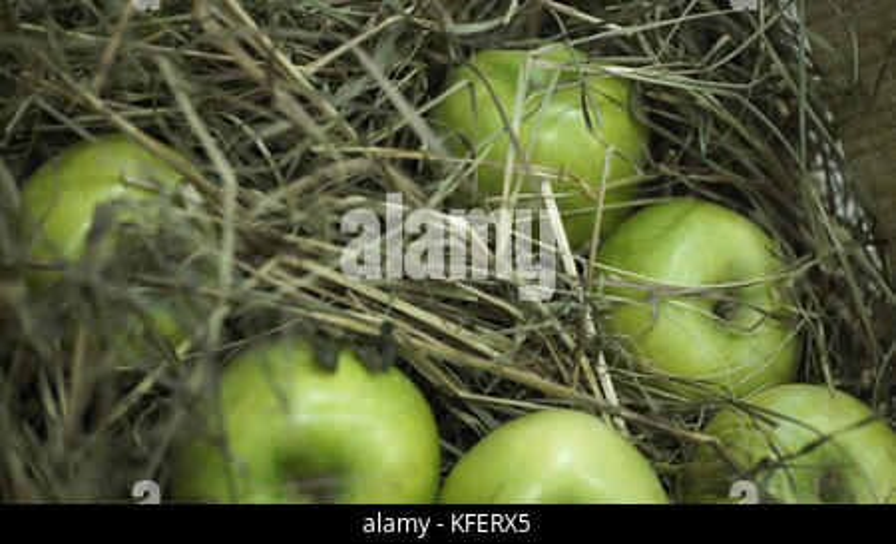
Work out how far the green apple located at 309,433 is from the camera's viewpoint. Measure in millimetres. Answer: About 418 millimetres.
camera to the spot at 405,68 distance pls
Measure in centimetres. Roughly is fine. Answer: About 52 centimetres from the camera.
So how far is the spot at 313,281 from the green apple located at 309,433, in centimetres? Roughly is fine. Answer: Somewhere around 5 centimetres.
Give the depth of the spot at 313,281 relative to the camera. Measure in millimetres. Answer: Roughly 446 millimetres.
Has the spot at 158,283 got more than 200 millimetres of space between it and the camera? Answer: yep
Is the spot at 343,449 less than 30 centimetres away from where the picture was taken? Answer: nope
